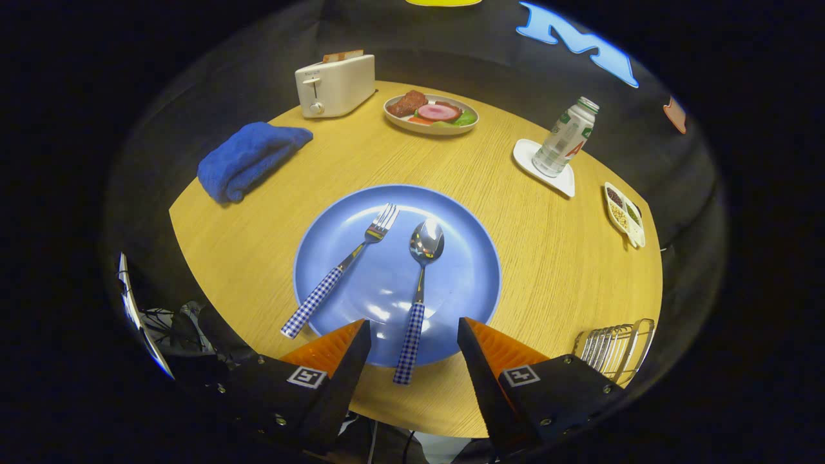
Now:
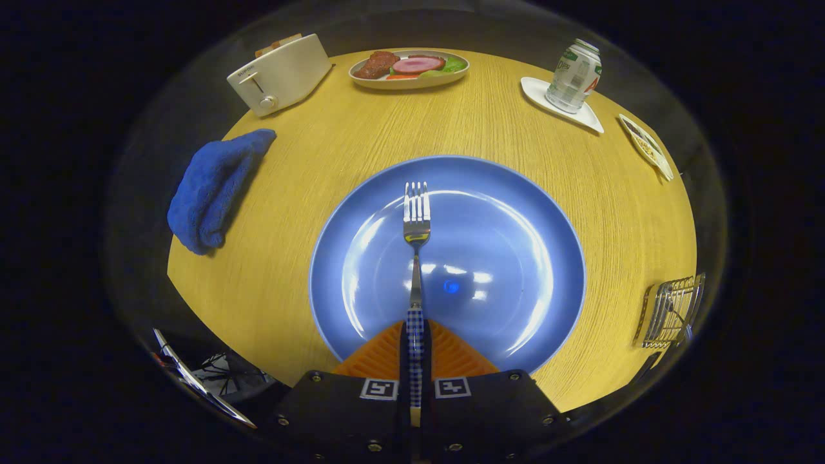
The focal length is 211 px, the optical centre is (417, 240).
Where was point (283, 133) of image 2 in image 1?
[318, 138]
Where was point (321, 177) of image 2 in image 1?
[334, 181]
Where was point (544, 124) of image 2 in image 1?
[516, 182]
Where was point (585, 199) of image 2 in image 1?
[525, 242]
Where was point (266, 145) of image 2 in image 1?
[303, 143]
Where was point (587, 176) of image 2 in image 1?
[535, 226]
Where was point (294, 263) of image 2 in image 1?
[291, 233]
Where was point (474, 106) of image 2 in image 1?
[465, 158]
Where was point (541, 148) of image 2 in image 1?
[502, 199]
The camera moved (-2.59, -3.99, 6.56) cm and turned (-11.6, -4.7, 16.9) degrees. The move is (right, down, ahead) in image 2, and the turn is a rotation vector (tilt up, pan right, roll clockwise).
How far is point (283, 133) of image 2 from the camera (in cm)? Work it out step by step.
Same point in image 1: (318, 138)
Lens distortion: too large to triangulate
Depth by eye ≈ 24.5 cm
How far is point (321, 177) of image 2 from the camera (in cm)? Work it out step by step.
Same point in image 1: (334, 181)
Lens distortion: too large to triangulate
Depth by eye ≈ 20.1 cm
